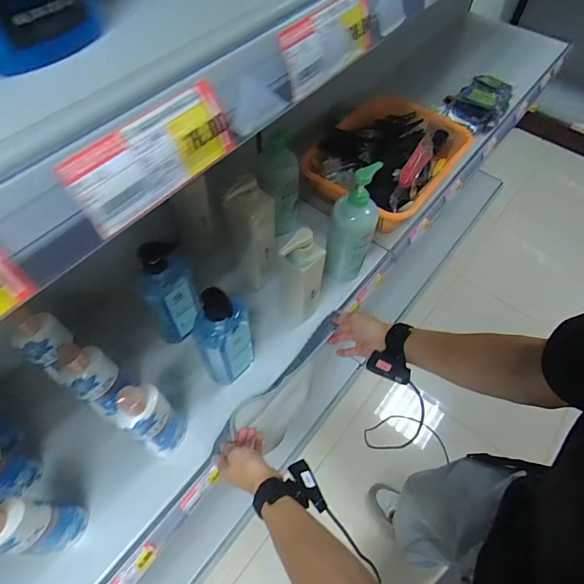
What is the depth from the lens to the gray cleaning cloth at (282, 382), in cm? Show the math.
Edges: (334, 328), (211, 454)
True size parallel to the image plane ≈ 33.1 cm
Apparent size = sqrt((334 - 211)^2 + (454 - 328)^2) = 176 px
Focal length ≈ 410 px
Distance = focal length * true size / apparent size = 410 * 33.1 / 176 = 77.1 cm
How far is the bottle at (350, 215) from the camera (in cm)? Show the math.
Edges: (364, 167), (344, 282)
True size parallel to the image plane ≈ 21.7 cm
Apparent size = sqrt((364 - 344)^2 + (282 - 167)^2) = 117 px
Distance = focal length * true size / apparent size = 410 * 21.7 / 117 = 76.0 cm
